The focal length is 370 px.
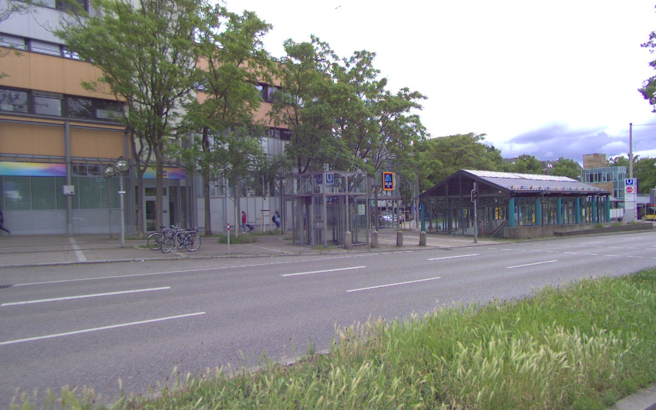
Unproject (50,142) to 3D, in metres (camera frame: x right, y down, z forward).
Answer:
(-17.12, -3.70, 22.63)

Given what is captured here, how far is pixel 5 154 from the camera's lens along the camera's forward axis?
21.4 metres

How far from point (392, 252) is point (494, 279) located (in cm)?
685

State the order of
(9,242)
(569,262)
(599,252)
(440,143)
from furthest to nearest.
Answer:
(440,143)
(9,242)
(599,252)
(569,262)

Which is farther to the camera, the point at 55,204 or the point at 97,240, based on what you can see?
the point at 55,204

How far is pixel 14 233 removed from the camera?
67.8 feet

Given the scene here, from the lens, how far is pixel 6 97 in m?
25.6

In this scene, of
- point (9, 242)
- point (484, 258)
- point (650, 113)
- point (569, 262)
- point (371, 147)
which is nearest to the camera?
point (650, 113)

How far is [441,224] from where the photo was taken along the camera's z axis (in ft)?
101

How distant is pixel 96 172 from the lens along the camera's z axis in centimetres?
2420

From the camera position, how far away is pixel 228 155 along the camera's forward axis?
20619mm

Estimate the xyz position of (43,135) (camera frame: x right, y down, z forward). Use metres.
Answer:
(-17.39, -4.05, 22.42)

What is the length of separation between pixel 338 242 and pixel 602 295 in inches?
510

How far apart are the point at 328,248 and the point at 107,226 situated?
16.9 metres

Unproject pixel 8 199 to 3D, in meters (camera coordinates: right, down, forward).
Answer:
(-18.79, -0.28, 21.44)

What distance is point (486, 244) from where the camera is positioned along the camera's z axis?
18.6 meters

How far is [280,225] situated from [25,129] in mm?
16529

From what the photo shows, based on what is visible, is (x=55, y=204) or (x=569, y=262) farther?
(x=55, y=204)

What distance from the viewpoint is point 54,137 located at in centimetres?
2272

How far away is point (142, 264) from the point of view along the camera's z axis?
1232cm

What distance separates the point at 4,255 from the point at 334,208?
13.9 meters

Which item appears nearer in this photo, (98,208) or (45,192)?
(45,192)

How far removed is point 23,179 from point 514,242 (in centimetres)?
2823
